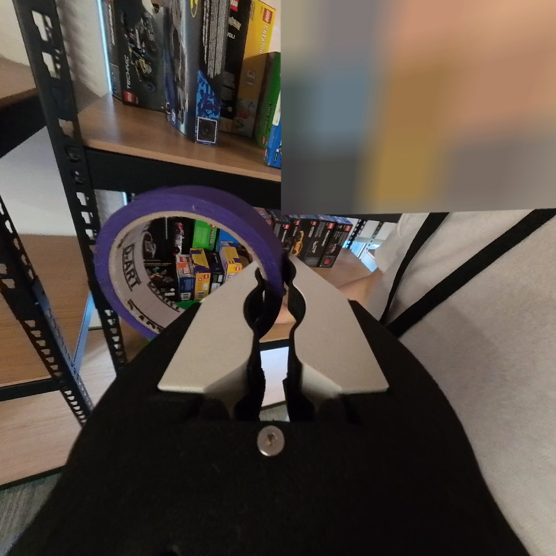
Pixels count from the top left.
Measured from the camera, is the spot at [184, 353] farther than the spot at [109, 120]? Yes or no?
No

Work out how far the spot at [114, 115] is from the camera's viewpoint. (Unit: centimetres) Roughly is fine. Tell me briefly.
About 44 cm from the camera.

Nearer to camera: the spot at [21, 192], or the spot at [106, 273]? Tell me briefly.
Looks like the spot at [106, 273].

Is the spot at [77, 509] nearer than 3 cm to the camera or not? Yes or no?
No

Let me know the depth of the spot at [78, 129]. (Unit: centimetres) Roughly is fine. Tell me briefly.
The depth is 29 cm.

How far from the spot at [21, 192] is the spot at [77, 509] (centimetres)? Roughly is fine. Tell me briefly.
I get 115 cm.

